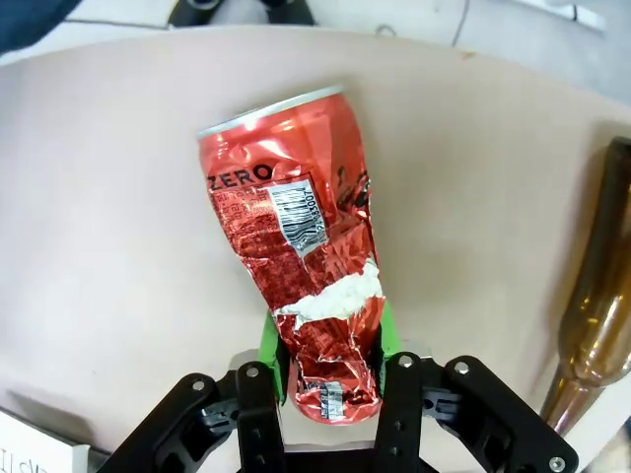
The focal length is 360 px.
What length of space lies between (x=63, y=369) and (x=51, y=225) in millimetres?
126

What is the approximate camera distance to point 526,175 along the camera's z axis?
13.7cm

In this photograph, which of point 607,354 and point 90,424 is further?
point 90,424

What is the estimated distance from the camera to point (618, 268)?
4.94 inches

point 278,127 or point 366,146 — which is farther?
point 366,146

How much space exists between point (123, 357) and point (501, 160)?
0.772 feet

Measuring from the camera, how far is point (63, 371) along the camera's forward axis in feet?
0.70

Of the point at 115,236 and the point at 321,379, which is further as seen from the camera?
the point at 115,236

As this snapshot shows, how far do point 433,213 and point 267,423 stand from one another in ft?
0.35

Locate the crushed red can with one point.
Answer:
(296, 227)

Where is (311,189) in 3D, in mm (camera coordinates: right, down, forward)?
(-1, -14, 96)

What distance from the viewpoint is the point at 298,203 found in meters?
0.10

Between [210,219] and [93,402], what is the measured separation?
0.20 metres

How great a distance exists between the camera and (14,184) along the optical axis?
5.95 inches

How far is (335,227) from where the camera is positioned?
103 mm

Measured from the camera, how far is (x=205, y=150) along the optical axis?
0.09 meters

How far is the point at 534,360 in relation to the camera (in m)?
0.18

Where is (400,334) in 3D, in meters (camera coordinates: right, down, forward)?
(0.043, 0.046, 0.176)
